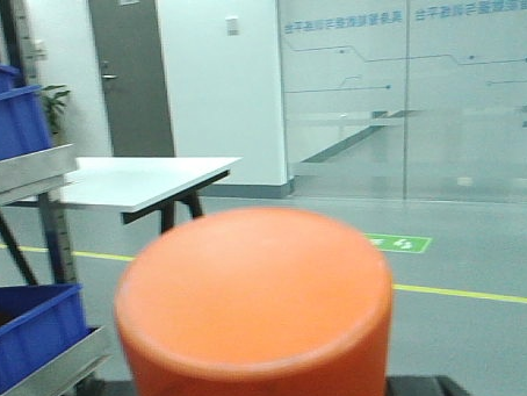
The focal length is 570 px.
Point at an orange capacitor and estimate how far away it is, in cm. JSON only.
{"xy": [257, 383], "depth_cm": 7.3}
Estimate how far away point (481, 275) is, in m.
3.00
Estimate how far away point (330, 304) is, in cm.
8.0
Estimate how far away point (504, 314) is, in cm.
257.8
